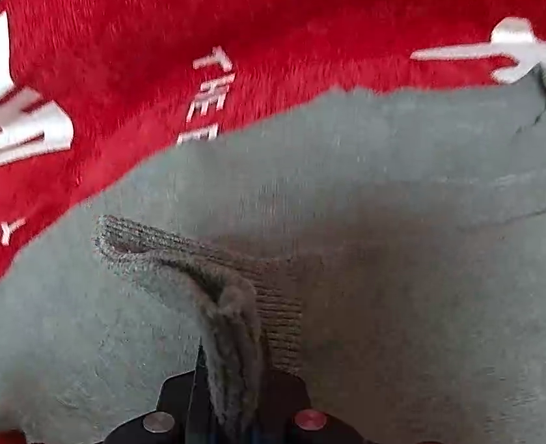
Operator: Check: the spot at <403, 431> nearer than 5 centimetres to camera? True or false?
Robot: false
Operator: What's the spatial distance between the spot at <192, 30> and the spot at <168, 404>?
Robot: Taking depth into account, the spot at <192, 30> and the spot at <168, 404> are 27.3 centimetres apart.
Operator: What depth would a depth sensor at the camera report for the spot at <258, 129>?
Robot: The depth of the spot at <258, 129> is 23.4 centimetres.
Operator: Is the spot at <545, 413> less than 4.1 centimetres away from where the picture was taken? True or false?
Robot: false
